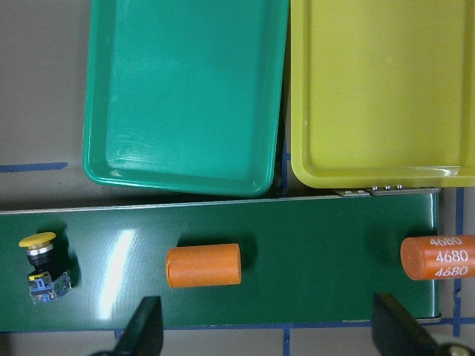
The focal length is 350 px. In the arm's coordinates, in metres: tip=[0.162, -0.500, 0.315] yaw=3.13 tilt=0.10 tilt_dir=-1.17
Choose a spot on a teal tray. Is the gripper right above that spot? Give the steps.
Teal tray: pixel (185, 72)
Where the gripper would land: (258, 223)
Gap right in the image ≈ -0.094 m
Gap up in the image ≈ 0.196 m
Image right, in the arm's axes = (cos(yaw), sin(yaw)) = (cos(3.13), sin(3.13)) = (-1.000, 0.012)
Image up, in the arm's axes = (-sin(yaw), cos(yaw)) = (-0.012, -1.000)
Move = gap right × image right + gap up × image up = -0.094 × (-1.000, 0.012) + 0.196 × (-0.012, -1.000) = (0.092, -0.197) m
New position = tip + move = (0.162, -0.500) + (0.092, -0.197) = (0.254, -0.697) m
Length of the move = √(0.092² + (-0.197)²) = 0.217 m
Lined up (within 0.02 m)? 0.217 ≥ 0.02, so no
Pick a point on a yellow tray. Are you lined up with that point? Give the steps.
Yellow tray: pixel (383, 78)
Where the gripper would land: (258, 223)
Gap right in the image ≈ 0.167 m
Gap up in the image ≈ 0.181 m
Image right, in the arm's axes = (cos(yaw), sin(yaw)) = (cos(3.13), sin(3.13)) = (-1.000, 0.012)
Image up, in the arm's axes = (-sin(yaw), cos(yaw)) = (-0.012, -1.000)
Move = gap right × image right + gap up × image up = 0.167 × (-1.000, 0.012) + 0.181 × (-0.012, -1.000) = (-0.169, -0.179) m
New position = tip + move = (0.162, -0.500) + (-0.169, -0.179) = (-0.007, -0.679) m
Length of the move = √((-0.169)² + (-0.179)²) = 0.246 m
Lined up (within 0.02 m)? 0.246 ≥ 0.02, so no
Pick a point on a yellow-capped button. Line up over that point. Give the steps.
Yellow-capped button: pixel (38, 240)
Where the gripper would land: (258, 223)
Gap right in the image ≈ -0.256 m
Gap up in the image ≈ -0.015 m
Image right, in the arm's axes = (cos(yaw), sin(yaw)) = (cos(3.13), sin(3.13)) = (-1.000, 0.012)
Image up, in the arm's axes = (-sin(yaw), cos(yaw)) = (-0.012, -1.000)
Move = gap right × image right + gap up × image up = -0.256 × (-1.000, 0.012) + (-0.015) × (-0.012, -1.000) = (0.256, 0.012) m
New position = tip + move = (0.162, -0.500) + (0.256, 0.012) = (0.418, -0.488) m
Length of the move = √(0.256² + 0.012²) = 0.256 m
Lined up already (within 0.02 m)? 0.256 ≥ 0.02, so no
